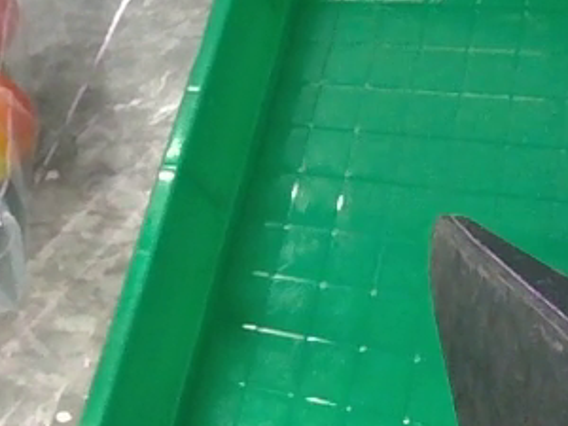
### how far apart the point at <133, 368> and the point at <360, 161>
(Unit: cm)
I'd say 15.6 cm.

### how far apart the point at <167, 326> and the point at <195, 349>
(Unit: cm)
I'd say 2.9 cm.

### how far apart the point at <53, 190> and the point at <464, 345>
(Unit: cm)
I'd say 39.2 cm.

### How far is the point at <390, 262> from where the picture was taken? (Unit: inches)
It's roughly 16.0 in from the lens.

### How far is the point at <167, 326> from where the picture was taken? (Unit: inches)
Maybe 15.3 in.

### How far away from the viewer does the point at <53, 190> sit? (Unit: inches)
About 19.1 in.

